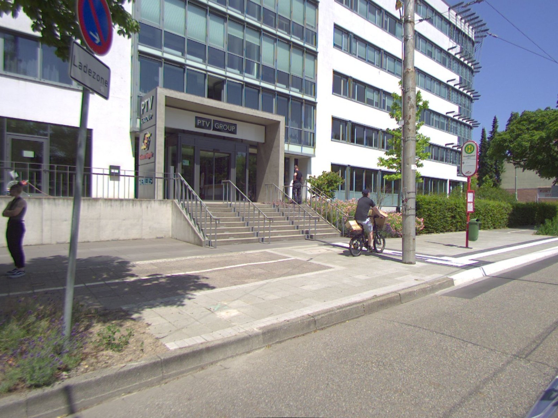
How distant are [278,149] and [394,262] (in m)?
10.4

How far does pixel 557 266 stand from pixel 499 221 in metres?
14.9

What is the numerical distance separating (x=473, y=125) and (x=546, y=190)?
2356 centimetres

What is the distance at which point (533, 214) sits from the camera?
2652 centimetres

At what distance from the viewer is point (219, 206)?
1294 cm

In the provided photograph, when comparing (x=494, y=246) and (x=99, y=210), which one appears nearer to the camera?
(x=99, y=210)

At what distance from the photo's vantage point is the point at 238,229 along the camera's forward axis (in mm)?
11894

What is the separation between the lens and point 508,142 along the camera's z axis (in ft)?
80.4

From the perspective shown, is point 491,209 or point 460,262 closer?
point 460,262

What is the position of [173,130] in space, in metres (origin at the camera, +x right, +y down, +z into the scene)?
(-4.87, -3.49, 16.11)

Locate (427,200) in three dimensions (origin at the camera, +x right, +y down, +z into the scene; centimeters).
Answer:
(697, -37, 1606)

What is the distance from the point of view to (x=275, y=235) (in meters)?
12.1

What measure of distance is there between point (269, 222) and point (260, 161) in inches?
242

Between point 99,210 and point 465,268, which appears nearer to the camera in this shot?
point 465,268

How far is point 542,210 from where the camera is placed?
2765cm

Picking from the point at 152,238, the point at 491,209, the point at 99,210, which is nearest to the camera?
the point at 99,210

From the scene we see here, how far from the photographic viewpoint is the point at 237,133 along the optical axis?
1710 cm

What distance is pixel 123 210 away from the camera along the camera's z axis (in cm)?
1129

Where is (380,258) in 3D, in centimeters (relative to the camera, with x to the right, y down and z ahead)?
(262, 124, 887)

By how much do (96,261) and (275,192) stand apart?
10.8 m

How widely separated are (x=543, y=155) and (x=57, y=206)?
3167 cm

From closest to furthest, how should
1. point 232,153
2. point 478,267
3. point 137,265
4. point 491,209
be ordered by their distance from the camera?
point 137,265 < point 478,267 < point 232,153 < point 491,209

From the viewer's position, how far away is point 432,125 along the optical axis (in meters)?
32.1
